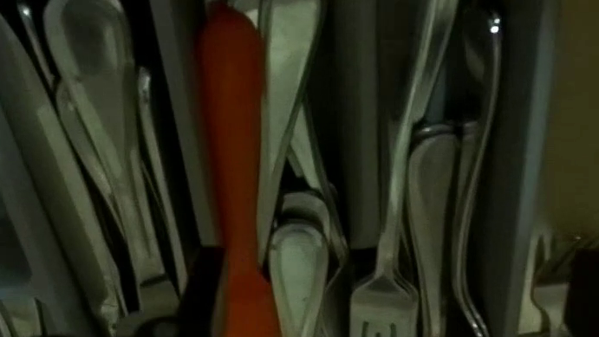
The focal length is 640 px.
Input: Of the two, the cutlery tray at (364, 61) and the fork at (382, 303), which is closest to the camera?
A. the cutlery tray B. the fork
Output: A
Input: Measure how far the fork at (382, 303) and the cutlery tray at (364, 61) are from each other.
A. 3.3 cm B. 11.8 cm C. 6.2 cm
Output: B
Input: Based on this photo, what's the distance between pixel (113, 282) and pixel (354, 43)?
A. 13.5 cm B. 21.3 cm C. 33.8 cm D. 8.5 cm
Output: A
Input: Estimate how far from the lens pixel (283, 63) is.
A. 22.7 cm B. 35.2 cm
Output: A
